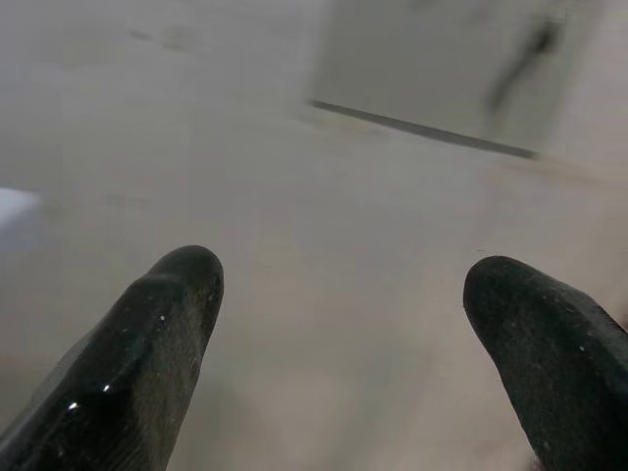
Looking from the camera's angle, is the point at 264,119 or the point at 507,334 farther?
the point at 264,119

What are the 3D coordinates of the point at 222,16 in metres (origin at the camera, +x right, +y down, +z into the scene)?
(-0.094, -0.219, 0.392)

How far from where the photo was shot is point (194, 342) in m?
0.082

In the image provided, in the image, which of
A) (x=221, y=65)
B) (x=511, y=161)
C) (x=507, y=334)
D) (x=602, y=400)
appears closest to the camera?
(x=602, y=400)

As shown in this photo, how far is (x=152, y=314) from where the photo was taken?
0.067 meters

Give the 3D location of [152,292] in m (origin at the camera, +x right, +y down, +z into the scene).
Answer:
(-0.030, 0.010, 0.073)

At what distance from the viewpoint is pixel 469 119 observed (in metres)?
0.460

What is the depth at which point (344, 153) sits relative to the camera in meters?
0.465

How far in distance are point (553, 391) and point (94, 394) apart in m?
0.074

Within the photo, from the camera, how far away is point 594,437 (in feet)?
0.201

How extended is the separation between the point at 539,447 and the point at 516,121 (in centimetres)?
47.1

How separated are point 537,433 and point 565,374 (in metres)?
0.016

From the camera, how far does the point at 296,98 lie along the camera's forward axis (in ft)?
1.418

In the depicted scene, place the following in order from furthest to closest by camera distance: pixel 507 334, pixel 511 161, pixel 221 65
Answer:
pixel 511 161
pixel 221 65
pixel 507 334

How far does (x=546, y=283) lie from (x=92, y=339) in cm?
8.4

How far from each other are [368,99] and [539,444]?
1.353 ft

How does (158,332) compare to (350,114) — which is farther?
(350,114)

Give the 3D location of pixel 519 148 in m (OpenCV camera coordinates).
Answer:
(0.246, -0.108, 0.483)

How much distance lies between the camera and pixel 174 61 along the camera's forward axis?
40.5 cm

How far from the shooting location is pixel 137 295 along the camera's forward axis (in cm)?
7.2

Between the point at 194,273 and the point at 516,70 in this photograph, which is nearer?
the point at 194,273

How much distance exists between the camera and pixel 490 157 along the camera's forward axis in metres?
0.484

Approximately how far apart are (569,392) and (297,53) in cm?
41.4
